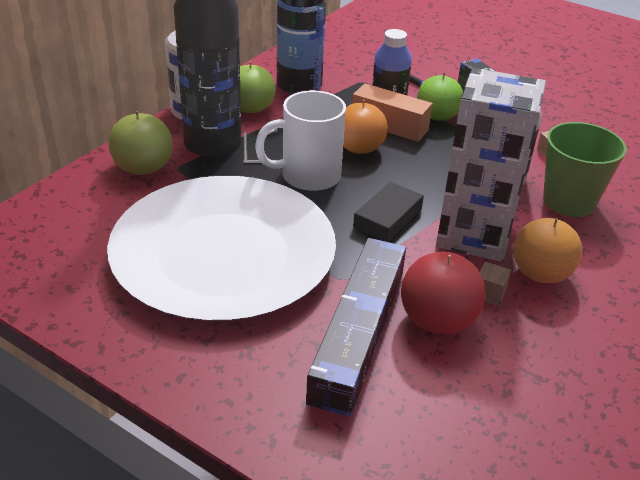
Query: how far behind the point at [371, 297], depth-wise, is the cup at [578, 177]? A rough figure will do.
Result: 14 cm.
Query: Does the cube at [494, 282] appear deeper in the image than the block at [398, 111]? (Y/N)
Result: N.
Query: How much greater is the camera distance to the point at [312, 79] than to the mug at [309, 140]? A rough figure will do.
Result: 21 cm.
Query: Depth-wise, which is further back, the point at [193, 471] or the point at [293, 196]?
Result: The point at [193, 471].
Query: What's the distance to the point at [194, 272] from the camera position? A rough figure will do.
Result: 85 cm.
Query: Need depth of the point at [270, 331] from the camera. A rough figure will do.
Result: 80 cm.
Query: Need depth of the point at [172, 304] from the camera. A rough figure will do.
Result: 80 cm.
Query: I'm wondering how far the point at [270, 331] is from the cube at [494, 282]. A rough figure will do.
Result: 24 cm.
